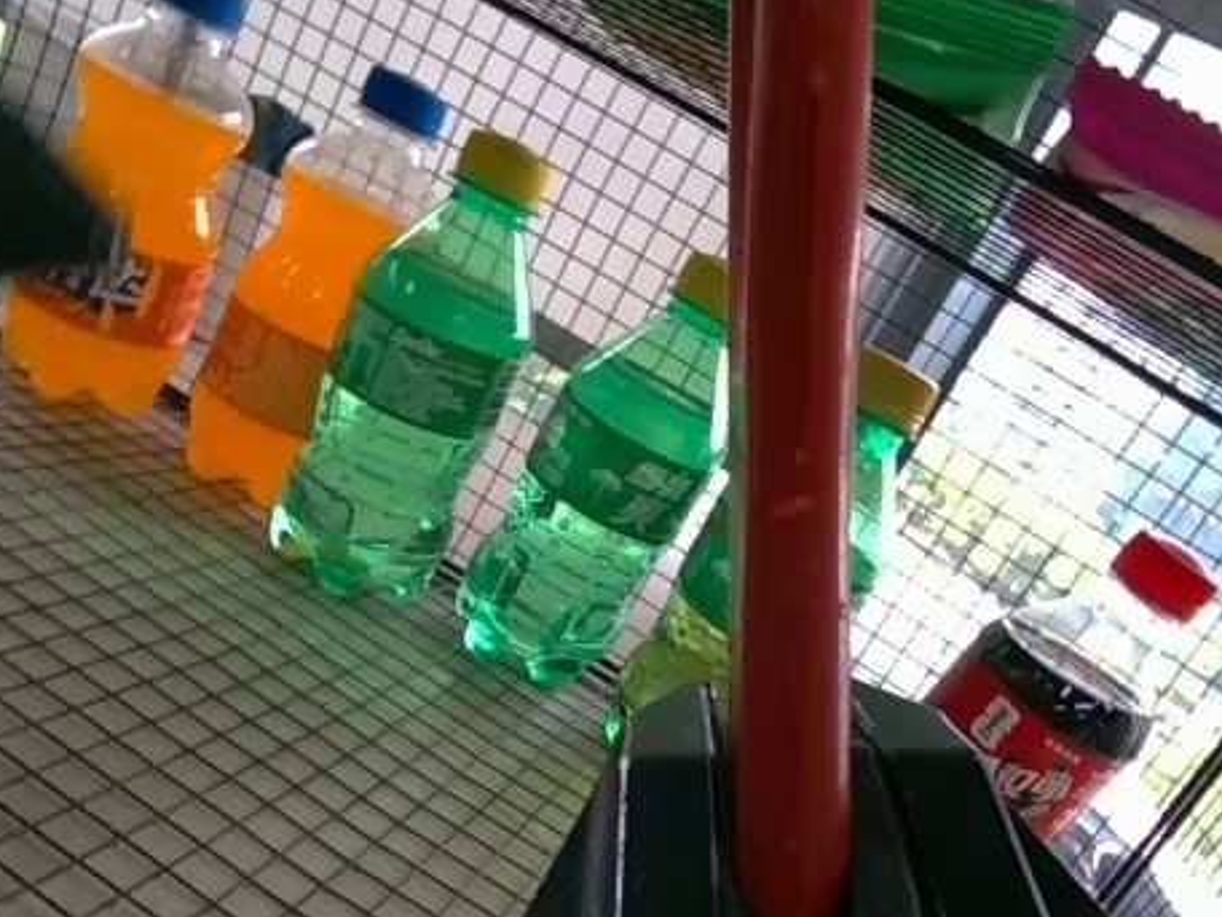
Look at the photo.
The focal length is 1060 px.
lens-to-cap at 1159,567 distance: 322mm
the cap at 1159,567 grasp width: 29mm
